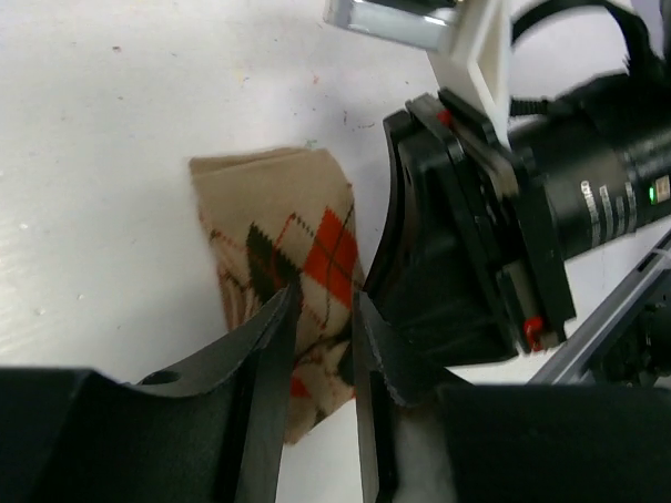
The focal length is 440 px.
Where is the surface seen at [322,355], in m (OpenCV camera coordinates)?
(-0.006, 0.050, 0.208)

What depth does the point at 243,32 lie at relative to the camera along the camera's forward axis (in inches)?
9.01

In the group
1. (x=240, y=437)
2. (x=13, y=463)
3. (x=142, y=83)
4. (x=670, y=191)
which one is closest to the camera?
(x=13, y=463)

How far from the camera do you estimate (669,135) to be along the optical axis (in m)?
0.141

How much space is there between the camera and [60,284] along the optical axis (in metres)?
0.173

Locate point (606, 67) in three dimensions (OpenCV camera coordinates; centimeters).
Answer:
(29.0, -19.8, 45.6)

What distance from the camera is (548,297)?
15.3 cm

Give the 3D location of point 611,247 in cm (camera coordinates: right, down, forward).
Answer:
(27.0, -0.4, 41.6)

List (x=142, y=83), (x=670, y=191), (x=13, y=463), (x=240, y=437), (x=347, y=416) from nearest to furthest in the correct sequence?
(x=13, y=463), (x=240, y=437), (x=670, y=191), (x=142, y=83), (x=347, y=416)

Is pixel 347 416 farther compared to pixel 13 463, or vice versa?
pixel 347 416

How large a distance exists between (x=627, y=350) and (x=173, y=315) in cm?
38.4

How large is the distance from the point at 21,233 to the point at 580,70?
480 millimetres

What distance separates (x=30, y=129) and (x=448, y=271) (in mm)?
175

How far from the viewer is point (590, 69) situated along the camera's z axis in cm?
43.6

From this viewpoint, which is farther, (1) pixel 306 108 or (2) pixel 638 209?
(1) pixel 306 108

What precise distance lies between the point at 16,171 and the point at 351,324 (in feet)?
0.520

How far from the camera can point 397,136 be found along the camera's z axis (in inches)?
6.44

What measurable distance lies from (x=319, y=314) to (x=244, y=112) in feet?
0.362

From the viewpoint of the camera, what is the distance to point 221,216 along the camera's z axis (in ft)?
0.674

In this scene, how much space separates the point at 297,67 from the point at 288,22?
0.026 metres

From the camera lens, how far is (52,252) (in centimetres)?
17.3

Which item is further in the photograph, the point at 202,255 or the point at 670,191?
the point at 202,255

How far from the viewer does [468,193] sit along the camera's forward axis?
13.8 centimetres
